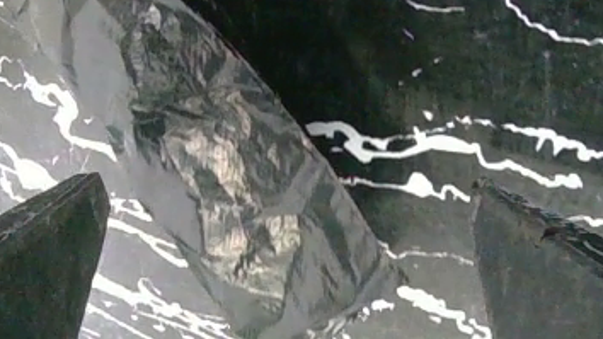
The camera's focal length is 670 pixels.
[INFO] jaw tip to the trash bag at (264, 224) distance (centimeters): 1.8
